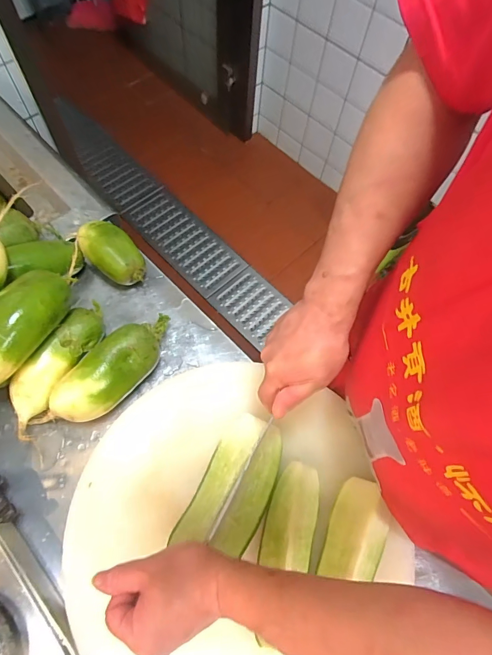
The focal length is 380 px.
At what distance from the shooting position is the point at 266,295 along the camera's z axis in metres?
1.55

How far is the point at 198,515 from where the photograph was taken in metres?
0.43

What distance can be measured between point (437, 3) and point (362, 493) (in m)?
0.46

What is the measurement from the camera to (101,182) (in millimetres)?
1806

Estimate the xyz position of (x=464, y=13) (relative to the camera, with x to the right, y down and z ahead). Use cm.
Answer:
(14.2, -20.5, 24.7)

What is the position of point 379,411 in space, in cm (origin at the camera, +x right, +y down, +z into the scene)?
(11.9, 7.4, 33.6)

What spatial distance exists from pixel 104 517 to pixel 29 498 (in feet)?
0.44

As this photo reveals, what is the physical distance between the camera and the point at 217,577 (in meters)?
0.32

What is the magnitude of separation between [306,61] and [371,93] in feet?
0.95

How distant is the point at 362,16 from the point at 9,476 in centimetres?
160.7

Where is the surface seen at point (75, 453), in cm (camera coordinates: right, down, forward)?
(-24.4, 18.0, 54.0)

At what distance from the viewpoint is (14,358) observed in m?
0.48

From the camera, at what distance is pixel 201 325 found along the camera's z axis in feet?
2.07

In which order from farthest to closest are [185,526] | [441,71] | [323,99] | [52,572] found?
[323,99]
[52,572]
[185,526]
[441,71]

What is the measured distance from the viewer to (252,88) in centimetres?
173.8

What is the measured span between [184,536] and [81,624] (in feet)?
0.50

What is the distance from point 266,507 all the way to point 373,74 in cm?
158.6

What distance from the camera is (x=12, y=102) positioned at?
112.6cm

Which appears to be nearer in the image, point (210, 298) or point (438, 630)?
point (438, 630)

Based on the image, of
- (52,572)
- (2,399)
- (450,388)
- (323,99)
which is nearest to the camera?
(450,388)

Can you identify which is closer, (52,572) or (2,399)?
(52,572)

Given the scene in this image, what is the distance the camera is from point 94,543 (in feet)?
1.47
